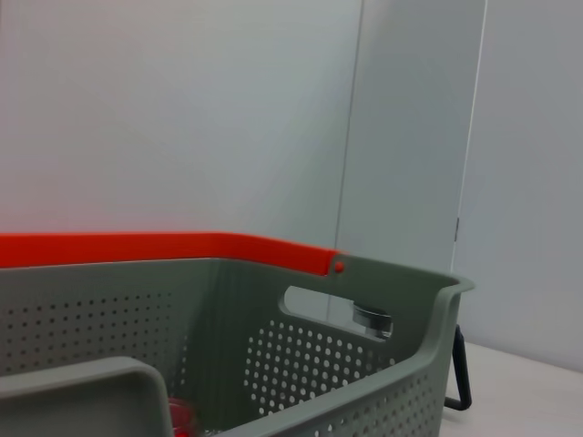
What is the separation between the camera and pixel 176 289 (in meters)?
0.49

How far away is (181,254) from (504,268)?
636 millimetres

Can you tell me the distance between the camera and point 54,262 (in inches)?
16.02

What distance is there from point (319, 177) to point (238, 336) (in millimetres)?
226

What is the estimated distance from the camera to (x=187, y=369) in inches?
19.95

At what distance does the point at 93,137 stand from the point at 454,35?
0.62m

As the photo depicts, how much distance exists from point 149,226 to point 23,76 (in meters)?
0.16

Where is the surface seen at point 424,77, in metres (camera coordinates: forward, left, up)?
(0.800, -0.198, 0.208)

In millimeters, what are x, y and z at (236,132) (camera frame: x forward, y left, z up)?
(547, 49, 89)

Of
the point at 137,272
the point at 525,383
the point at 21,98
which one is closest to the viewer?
the point at 21,98

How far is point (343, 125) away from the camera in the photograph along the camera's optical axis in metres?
0.67

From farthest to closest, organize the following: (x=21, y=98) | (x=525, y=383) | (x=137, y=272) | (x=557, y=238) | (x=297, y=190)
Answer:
(x=557, y=238), (x=525, y=383), (x=297, y=190), (x=137, y=272), (x=21, y=98)

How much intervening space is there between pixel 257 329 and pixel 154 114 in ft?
0.69

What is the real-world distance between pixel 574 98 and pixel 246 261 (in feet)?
2.08

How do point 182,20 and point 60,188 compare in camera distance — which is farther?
point 182,20

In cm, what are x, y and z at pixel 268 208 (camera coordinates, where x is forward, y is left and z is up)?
(59.6, 1.9, 1.4)

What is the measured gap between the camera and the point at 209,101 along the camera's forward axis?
51.7cm

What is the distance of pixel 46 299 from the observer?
1.330 feet

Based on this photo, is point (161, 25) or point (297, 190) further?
point (297, 190)

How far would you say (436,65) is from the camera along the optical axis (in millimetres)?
824

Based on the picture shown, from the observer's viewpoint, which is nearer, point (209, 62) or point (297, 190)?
point (209, 62)

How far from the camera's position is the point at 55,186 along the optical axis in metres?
0.42

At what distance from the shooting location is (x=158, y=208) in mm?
493
